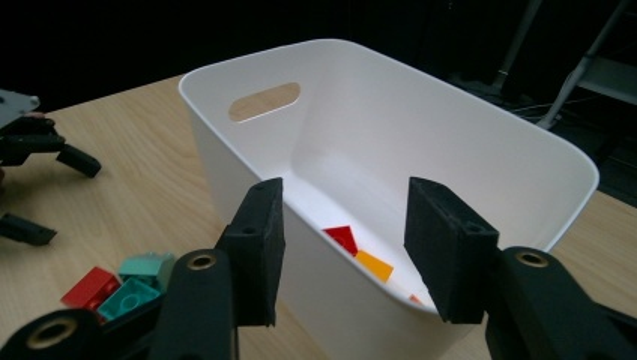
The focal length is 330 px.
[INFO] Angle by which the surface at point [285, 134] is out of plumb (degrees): 3°
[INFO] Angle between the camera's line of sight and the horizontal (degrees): 43°
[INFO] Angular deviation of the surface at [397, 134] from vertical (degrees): 2°
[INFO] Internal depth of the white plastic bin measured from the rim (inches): 5.7 in
